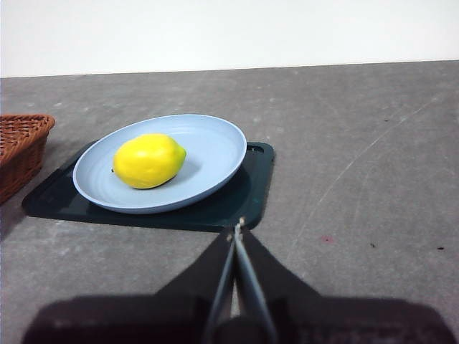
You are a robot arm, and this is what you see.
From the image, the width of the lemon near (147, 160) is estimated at 6.9 cm.
